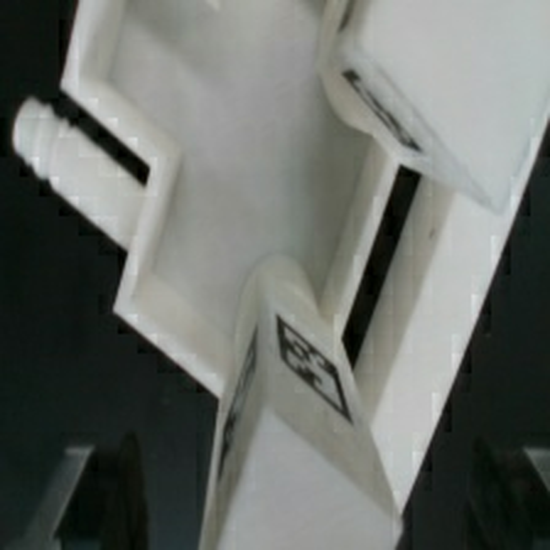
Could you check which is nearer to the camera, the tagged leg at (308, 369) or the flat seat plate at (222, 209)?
The tagged leg
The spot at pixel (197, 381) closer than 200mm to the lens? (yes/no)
Yes
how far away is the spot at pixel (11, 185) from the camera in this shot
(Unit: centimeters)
About 15.1cm
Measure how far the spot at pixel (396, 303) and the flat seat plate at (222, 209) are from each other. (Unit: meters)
About 0.069m
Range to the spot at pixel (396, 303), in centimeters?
About 14.5cm
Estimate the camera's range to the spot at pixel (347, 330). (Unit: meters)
About 0.161m
